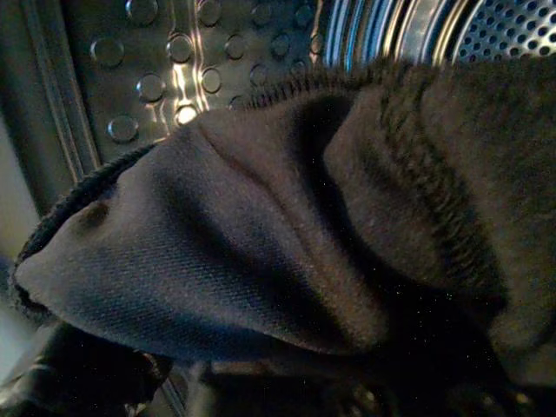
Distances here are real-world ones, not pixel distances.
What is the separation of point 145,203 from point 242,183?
1.9cm

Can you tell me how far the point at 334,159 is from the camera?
0.200ft

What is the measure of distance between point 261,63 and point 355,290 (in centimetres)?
36.9

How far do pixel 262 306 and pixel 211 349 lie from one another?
14 mm

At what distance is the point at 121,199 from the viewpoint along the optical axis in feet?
0.23

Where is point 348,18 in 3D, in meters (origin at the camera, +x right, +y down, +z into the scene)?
(0.084, -0.228, 0.427)

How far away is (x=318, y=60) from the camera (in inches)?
17.12

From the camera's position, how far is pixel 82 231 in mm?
70

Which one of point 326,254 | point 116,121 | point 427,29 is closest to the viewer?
point 326,254

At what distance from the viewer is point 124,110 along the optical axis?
11.60 inches

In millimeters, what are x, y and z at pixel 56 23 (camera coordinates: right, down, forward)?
(-149, -121, 233)

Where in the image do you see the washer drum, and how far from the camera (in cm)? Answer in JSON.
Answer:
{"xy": [260, 62], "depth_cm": 38.4}

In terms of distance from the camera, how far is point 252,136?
0.07 m

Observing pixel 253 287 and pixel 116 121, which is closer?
pixel 253 287

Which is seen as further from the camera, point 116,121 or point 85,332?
point 116,121

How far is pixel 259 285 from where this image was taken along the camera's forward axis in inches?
2.48

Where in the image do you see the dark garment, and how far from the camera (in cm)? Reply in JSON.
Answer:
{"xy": [286, 226], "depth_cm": 6.1}

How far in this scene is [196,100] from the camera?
1.119 feet

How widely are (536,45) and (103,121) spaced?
49.1cm
